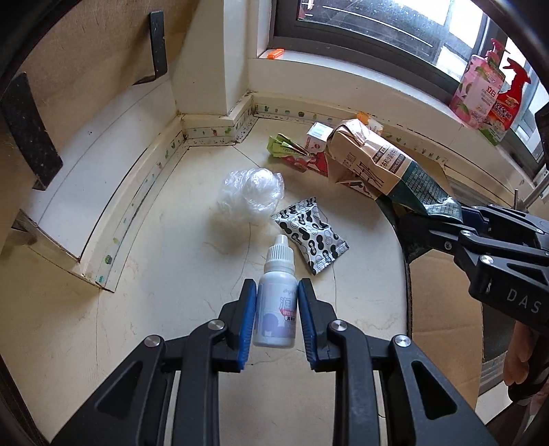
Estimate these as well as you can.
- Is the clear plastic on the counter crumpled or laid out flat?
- Crumpled up.
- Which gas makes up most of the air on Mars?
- Carbon dioxide
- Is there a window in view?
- Yes, at the top right.
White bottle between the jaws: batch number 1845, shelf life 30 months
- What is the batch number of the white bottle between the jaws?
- 1845
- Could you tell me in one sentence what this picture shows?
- Black gripper jaws are around a small white bottle on a pale surface scattered with wrappers and crumpled plastic, while another gripper at the right holds a packet near a window.
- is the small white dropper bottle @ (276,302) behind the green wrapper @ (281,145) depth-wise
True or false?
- false
